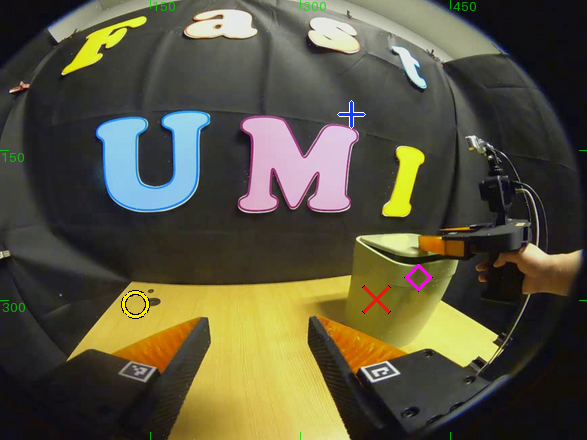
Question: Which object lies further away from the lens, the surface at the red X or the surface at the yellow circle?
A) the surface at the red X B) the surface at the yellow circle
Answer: B)

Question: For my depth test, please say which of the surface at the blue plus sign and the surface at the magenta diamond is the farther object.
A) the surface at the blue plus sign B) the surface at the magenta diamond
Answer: A)

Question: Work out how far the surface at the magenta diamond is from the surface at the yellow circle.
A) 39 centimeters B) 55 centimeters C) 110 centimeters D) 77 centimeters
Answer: D)

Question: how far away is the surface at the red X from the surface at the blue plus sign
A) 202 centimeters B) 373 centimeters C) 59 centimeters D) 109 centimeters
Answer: C)

